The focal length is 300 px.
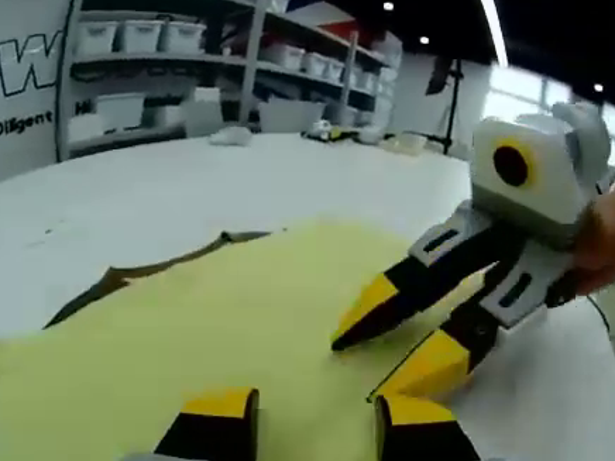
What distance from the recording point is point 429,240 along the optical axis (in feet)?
0.572

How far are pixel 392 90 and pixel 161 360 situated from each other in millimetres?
5564

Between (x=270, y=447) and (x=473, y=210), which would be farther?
(x=473, y=210)

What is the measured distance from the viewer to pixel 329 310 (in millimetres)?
202

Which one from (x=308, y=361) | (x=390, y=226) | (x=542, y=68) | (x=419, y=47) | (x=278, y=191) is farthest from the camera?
(x=419, y=47)

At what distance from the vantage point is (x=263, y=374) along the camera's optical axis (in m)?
0.144

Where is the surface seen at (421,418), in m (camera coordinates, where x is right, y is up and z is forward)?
(0.037, -0.061, 0.080)

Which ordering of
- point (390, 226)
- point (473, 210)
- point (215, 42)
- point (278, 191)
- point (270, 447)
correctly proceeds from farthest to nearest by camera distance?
point (215, 42), point (278, 191), point (390, 226), point (473, 210), point (270, 447)

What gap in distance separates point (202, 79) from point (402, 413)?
10.222 ft

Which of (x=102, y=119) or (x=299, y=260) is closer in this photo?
(x=299, y=260)

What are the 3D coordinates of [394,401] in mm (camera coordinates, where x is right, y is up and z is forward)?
(32, -63, 94)

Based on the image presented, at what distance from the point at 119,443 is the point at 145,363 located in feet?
0.173

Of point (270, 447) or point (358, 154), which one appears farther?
point (358, 154)

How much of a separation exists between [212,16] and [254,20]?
0.619 metres

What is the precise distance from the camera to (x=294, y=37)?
9.869ft

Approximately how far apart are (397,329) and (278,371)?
0.286ft

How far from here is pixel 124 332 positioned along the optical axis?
0.508 ft

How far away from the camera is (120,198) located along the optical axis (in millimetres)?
385

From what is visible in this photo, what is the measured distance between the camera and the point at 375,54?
12.106ft

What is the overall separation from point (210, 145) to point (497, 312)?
878 mm

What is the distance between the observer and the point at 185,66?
2.348 meters

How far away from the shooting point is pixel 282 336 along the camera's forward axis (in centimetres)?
17.4

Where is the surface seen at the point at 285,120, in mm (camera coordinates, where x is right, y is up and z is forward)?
(-113, 557, 1442)
